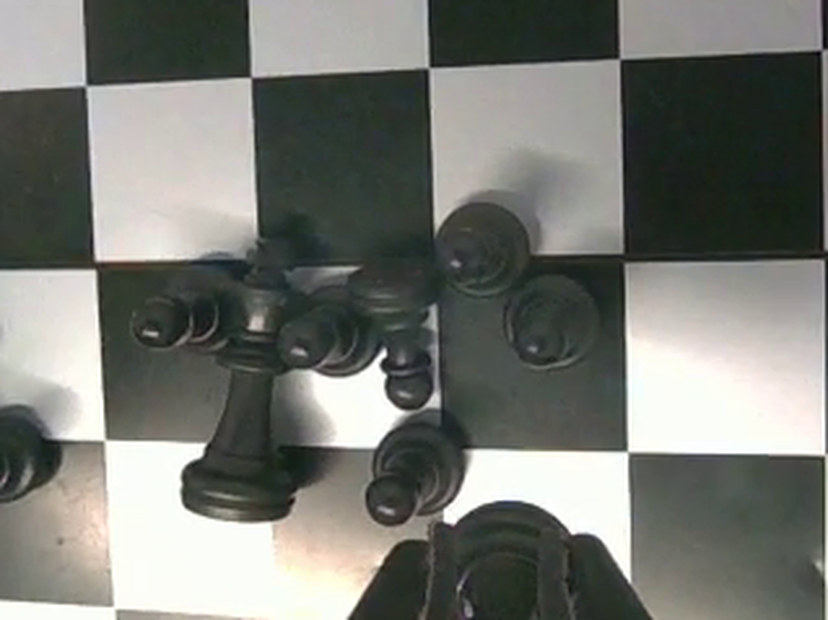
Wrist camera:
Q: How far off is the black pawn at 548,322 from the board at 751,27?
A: 5.7 centimetres
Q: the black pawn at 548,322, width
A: 1.5 centimetres
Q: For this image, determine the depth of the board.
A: 16.1 centimetres
